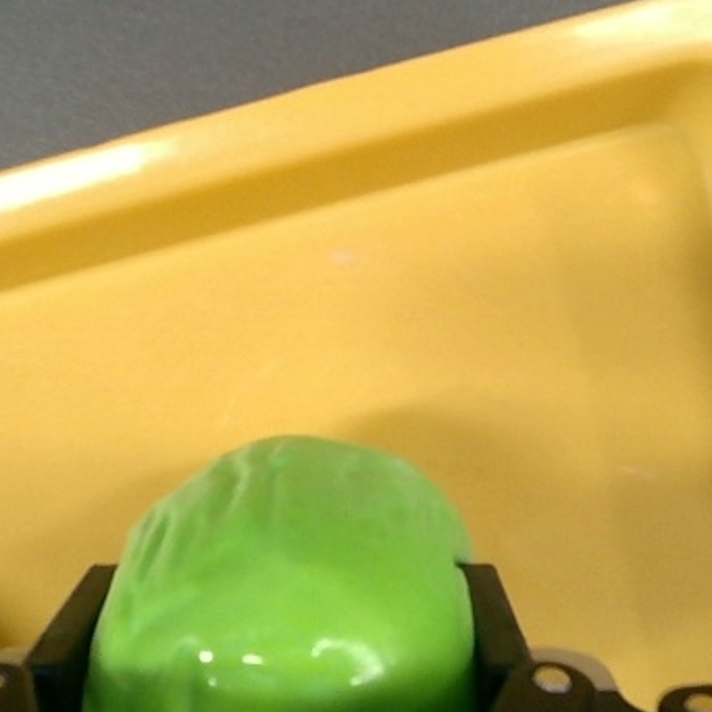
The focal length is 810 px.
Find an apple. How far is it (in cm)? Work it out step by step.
Pixel: (275, 633)
Opposite edges: (96, 630), (473, 630)
Apparent size = 473 − 96 = 377 px
True size ≈ 5.7 cm
Distance = focal length × true size / apparent size = 810 × 5.7 / 377 = 12.2 cm
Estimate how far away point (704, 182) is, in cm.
19.6
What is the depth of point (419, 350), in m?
0.201
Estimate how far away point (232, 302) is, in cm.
20.0
